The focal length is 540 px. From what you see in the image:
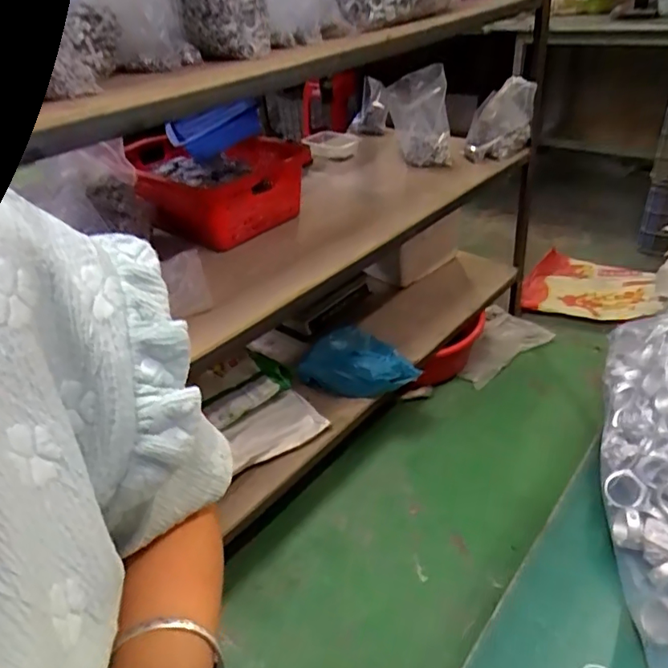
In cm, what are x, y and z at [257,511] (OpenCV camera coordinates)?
(-15.7, 36.5, 110.0)

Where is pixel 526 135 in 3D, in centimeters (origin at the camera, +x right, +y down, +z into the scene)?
(46.4, -48.0, 129.5)

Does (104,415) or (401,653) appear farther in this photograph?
(401,653)

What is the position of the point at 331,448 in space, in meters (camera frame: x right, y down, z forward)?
(-0.005, 0.259, 1.213)

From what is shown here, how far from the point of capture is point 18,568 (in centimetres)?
17.0

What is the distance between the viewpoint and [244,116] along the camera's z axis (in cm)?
126.7

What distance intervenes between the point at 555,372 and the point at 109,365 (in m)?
1.543

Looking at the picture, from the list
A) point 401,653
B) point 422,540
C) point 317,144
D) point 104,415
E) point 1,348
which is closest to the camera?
point 1,348

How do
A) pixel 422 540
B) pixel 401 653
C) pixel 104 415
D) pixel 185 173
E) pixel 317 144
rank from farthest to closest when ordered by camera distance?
1. pixel 317 144
2. pixel 185 173
3. pixel 422 540
4. pixel 401 653
5. pixel 104 415

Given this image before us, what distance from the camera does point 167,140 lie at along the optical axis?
4.467 ft

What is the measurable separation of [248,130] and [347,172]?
1.143 feet

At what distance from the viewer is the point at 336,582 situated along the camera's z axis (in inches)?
43.80

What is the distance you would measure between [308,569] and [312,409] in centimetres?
34.0

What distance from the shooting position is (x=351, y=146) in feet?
5.233

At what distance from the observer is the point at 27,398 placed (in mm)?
196

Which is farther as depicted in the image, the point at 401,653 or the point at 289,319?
the point at 289,319

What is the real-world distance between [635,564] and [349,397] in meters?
0.931

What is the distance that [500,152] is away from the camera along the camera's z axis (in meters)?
1.332

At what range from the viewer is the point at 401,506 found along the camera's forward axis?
1.252 m

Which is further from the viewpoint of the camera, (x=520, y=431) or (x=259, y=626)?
(x=520, y=431)

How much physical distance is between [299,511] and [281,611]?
210 mm

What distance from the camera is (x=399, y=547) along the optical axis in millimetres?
1176

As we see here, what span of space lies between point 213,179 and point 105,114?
705 millimetres
